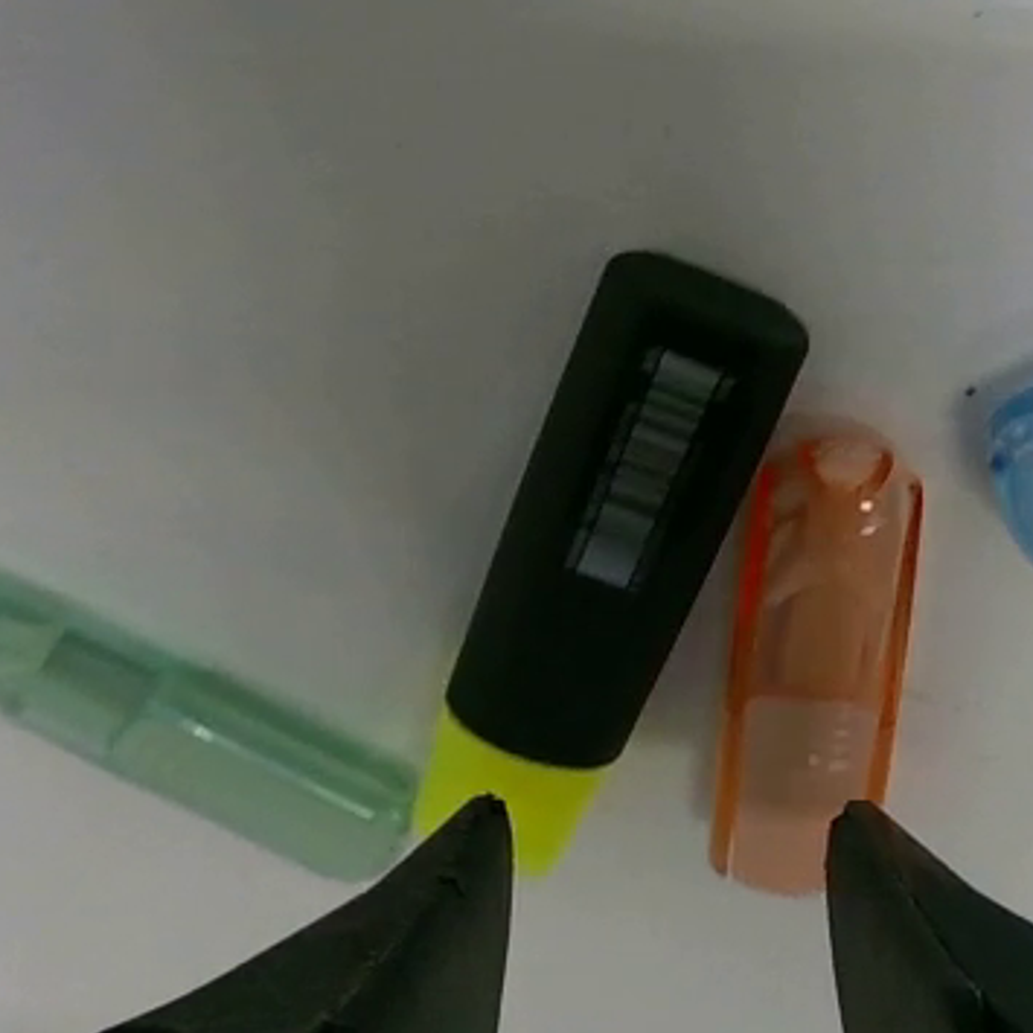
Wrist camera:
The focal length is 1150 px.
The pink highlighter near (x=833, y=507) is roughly 0.9 inches across.
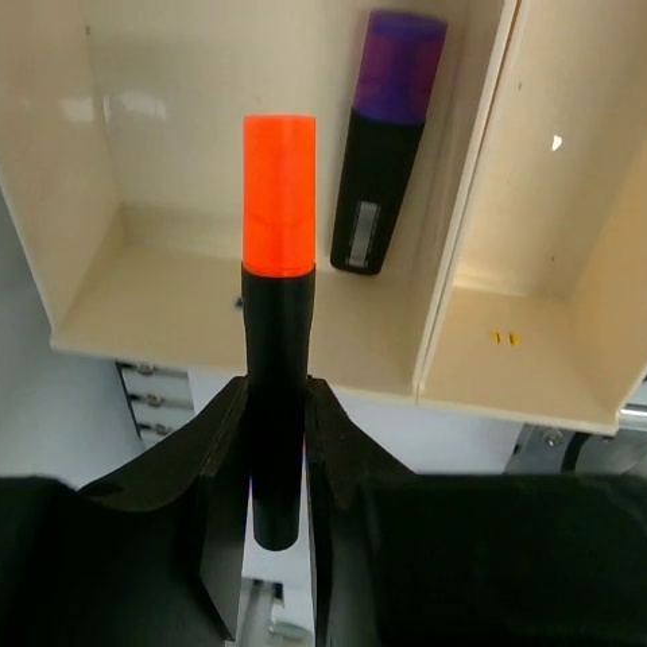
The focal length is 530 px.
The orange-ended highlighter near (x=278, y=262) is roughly 0.6 inches across.
